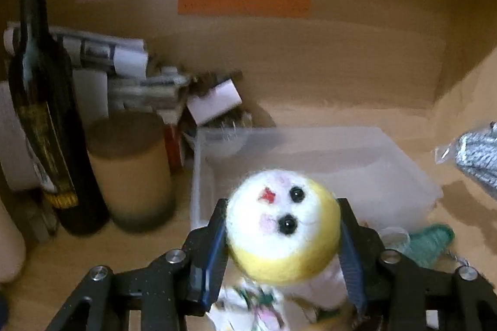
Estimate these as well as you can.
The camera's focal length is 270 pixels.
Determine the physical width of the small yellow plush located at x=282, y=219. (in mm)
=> 42
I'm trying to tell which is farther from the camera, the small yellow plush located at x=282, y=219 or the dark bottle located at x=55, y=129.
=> dark bottle
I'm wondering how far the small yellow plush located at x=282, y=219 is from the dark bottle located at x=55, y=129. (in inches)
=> 8.7
